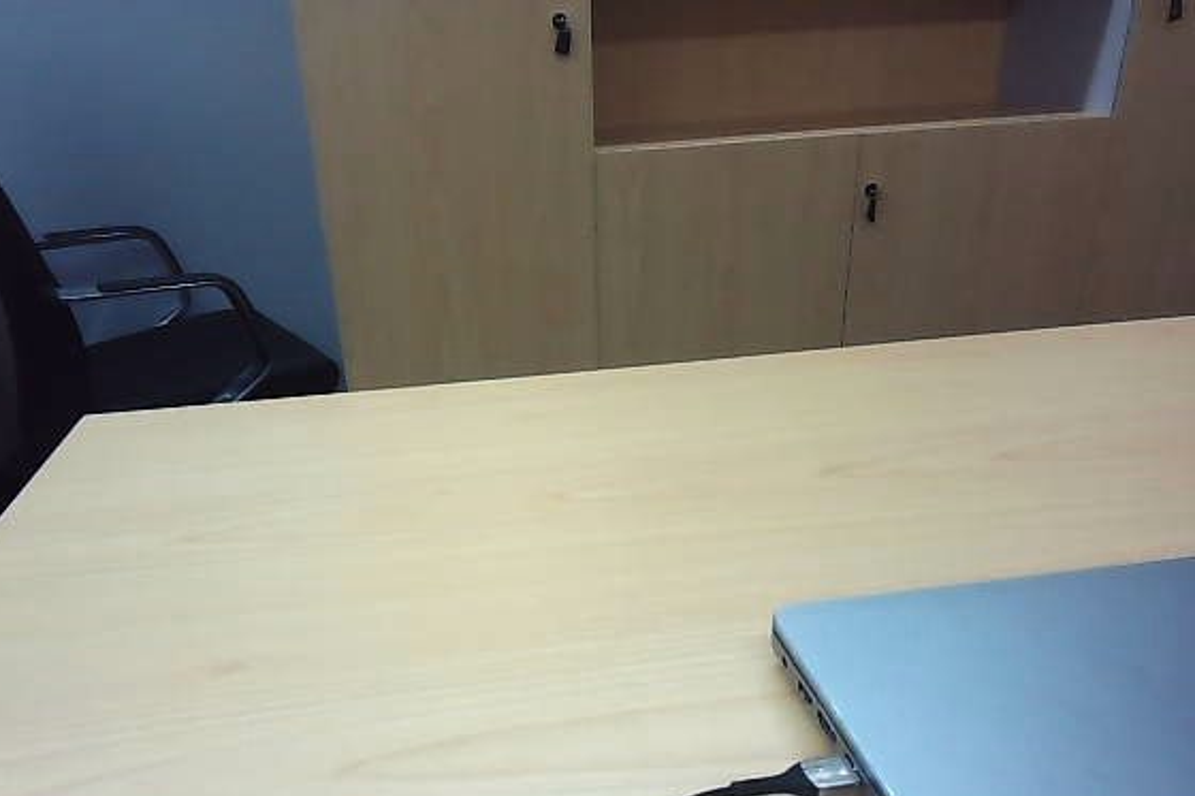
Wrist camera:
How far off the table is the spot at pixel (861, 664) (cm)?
2
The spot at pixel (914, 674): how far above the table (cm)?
2
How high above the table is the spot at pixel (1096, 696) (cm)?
2
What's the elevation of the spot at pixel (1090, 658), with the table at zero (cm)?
2
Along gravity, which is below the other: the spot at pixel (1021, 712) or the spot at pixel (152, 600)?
spot at pixel (152, 600)
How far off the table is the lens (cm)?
23
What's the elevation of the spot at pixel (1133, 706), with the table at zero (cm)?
2
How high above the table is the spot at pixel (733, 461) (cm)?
0
